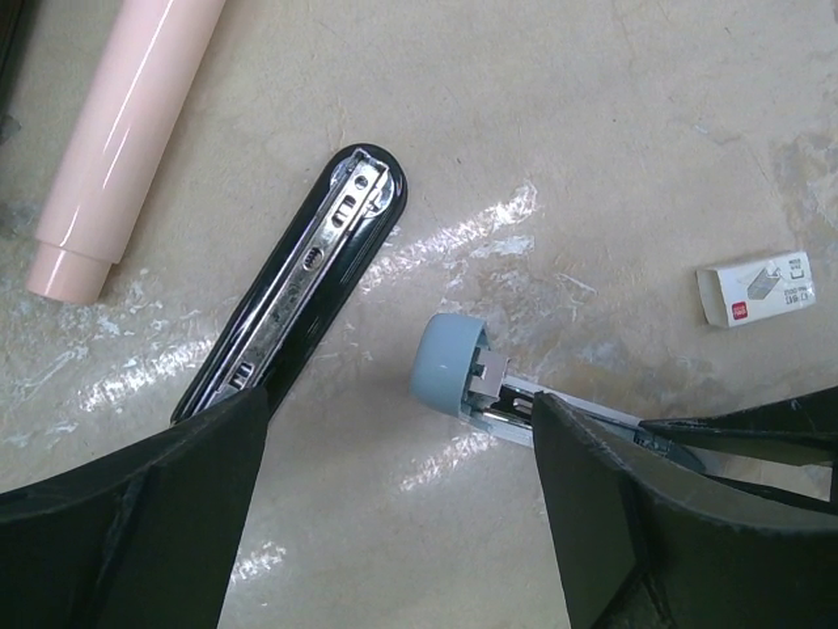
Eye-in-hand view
the pink tube seen at [159, 39] along-axis distance ahead of gripper	13.7cm
the small white box seen at [743, 294] from gripper fingertips	20.8cm
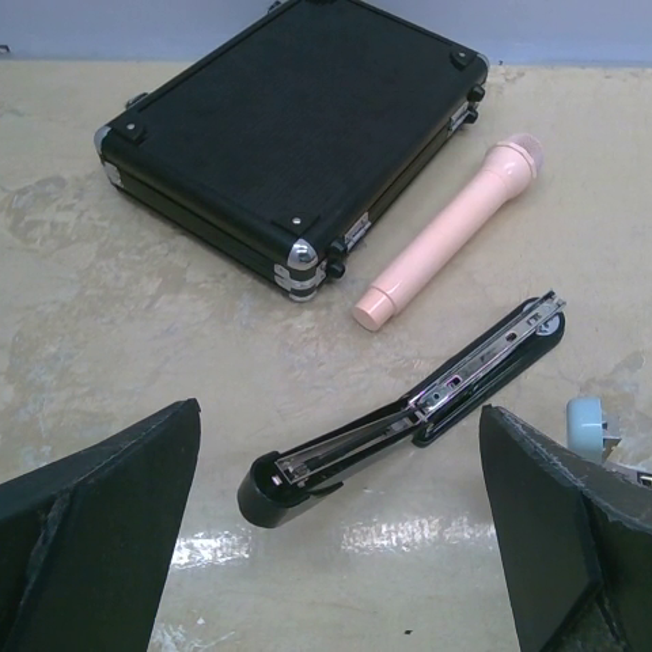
the pink mic seen at [512, 163] along-axis distance ahead of gripper	32.0cm
the black case seen at [280, 146] from gripper fingertips	31.2cm
